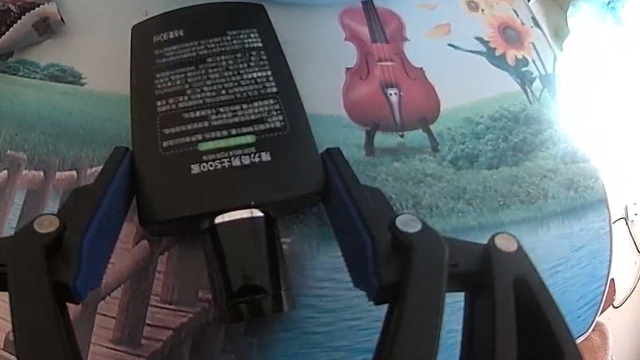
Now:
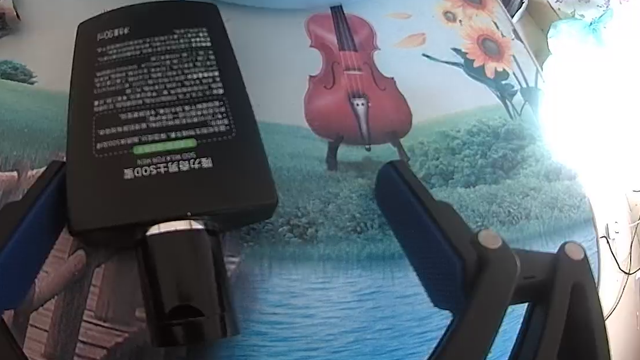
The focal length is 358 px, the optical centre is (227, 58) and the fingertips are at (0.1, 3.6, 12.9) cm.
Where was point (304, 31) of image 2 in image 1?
[338, 25]
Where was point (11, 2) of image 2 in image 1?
[55, 6]
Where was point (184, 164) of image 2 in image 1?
[246, 158]
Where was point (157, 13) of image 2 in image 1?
[208, 15]
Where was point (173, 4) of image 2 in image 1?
[222, 6]
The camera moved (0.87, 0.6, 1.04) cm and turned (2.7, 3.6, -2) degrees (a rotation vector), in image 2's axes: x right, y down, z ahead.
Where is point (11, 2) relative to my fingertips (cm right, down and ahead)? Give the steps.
In image 1: (55, 6)
Lens distortion: too large to triangulate
Depth by eye ≈ 15.3 cm
Right of the camera ≈ -10.7 cm
Down from the camera ≈ -2.8 cm
From the fingertips = (right, down, depth) − fingertips = (-10.7, -2.8, 15.3) − (0.1, 3.6, 12.9) = (-10.8, -6.4, 2.4) cm
If I closed now, would that point be between the fingertips? no
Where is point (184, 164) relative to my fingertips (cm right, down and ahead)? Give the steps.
In image 1: (246, 158)
Lens distortion: small
Corrected for the turn = (246, 158) rotated by (-2.7, -3.6, 2) degrees = (220, 177)
Shift in x = 220 − 184 = 36 px
Pixels from centre = 220 − 227 = -7 px
Depth = (focal length × move right − pixels from centre × move ahead) ÷ shift = (358 × 0.87 − (-7) × 1.04) ÷ 36 = (311.46 − (-7.28)) ÷ 36 = 318.74 ÷ 36 = 8.9 cm
Right of the camera = (x − centre x) × depth ÷ focal length = (184 − 227) × 8.9 ÷ 358 = -1.1 cm
Down from the camera = (y − centre y) × depth ÷ focal length = (164 − 58) × 8.9 ÷ 358 = 2.6 cm
From the fingertips = (right, down, depth) − fingertips = (-1.1, 2.6, 8.9) − (0.1, 3.6, 12.9) = (-1.2, -1.0, -4.0) cm
If I closed now, would that point be between the fingertips? no
